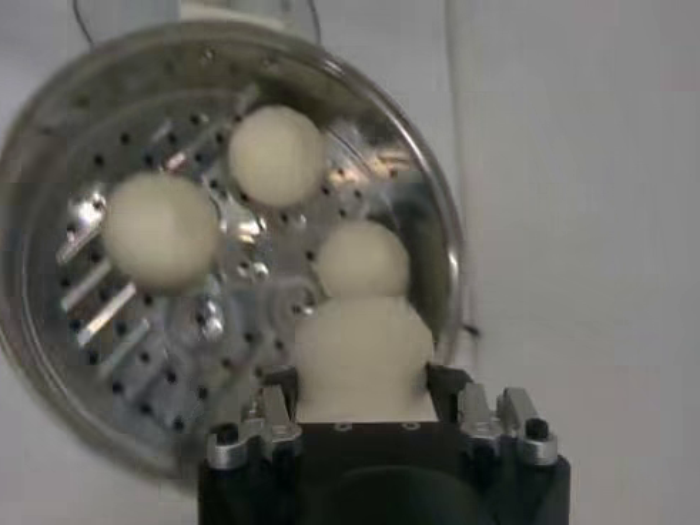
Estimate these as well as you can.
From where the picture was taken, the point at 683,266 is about 40.3 centimetres away.
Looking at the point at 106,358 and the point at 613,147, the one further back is the point at 613,147.
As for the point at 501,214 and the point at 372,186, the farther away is the point at 501,214.
